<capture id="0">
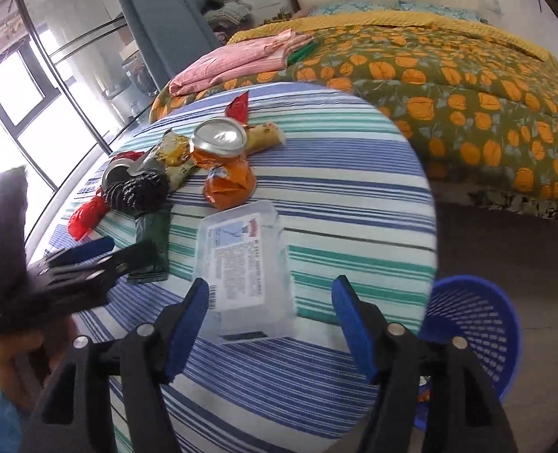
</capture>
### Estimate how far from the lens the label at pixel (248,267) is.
The range from the camera to the label at pixel (248,267) is 5.3 inches.

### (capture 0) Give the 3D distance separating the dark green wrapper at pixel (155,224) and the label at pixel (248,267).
The distance of the dark green wrapper at pixel (155,224) from the label at pixel (248,267) is about 5.2 inches.

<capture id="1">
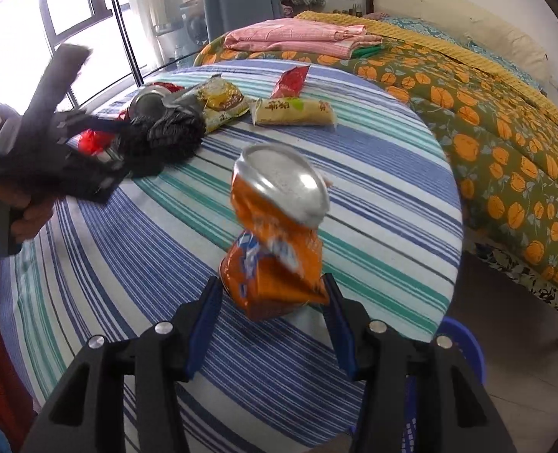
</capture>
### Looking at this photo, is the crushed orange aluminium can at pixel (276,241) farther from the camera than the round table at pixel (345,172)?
no

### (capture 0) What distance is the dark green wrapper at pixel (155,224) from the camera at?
The camera is separated from the dark green wrapper at pixel (155,224) by 8.3 inches.

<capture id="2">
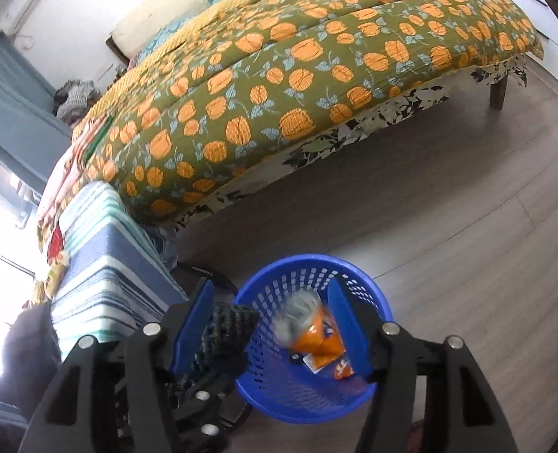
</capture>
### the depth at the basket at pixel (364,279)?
The camera is separated from the basket at pixel (364,279) by 11.6 inches.

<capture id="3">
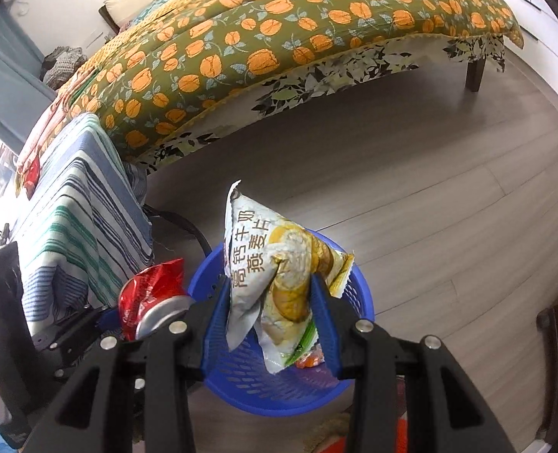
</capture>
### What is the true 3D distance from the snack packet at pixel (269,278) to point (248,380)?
The direct distance between the snack packet at pixel (269,278) and point (248,380) works out to 12.1 inches.

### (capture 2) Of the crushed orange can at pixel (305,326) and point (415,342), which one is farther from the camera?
Of point (415,342) and the crushed orange can at pixel (305,326), the camera is farther from the crushed orange can at pixel (305,326).

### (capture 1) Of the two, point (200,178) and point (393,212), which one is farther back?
Comparing how far point (200,178) and point (393,212) are from the camera, the farther is point (200,178).

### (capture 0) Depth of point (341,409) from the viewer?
Point (341,409) sits 3.8 inches from the camera.

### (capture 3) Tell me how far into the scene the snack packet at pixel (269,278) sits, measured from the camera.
Seen from the camera, the snack packet at pixel (269,278) lies at a depth of 4.1 inches.

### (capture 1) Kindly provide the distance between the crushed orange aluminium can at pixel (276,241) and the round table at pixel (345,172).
The crushed orange aluminium can at pixel (276,241) and the round table at pixel (345,172) are 5.1 inches apart.

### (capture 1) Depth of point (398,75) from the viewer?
In camera coordinates, point (398,75) has a depth of 13.1 inches.

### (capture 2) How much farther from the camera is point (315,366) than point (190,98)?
The depth offset of point (315,366) relative to point (190,98) is 3.7 inches.

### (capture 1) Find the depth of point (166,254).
Measured from the camera, point (166,254) is 6.0 inches away.

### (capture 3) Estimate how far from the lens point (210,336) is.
The scene depth at point (210,336) is 2.9 inches.

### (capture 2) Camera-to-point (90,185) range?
From the look of it, point (90,185) is 15.1 inches from the camera.

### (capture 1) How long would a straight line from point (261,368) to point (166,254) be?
distance from point (261,368) to point (166,254) is roughly 3.9 inches

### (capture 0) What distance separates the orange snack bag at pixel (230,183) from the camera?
The z-distance from the camera to the orange snack bag at pixel (230,183) is 7.4 inches.

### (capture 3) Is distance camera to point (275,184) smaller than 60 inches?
yes

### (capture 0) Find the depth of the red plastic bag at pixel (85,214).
The scene depth at the red plastic bag at pixel (85,214) is 10.5 inches.

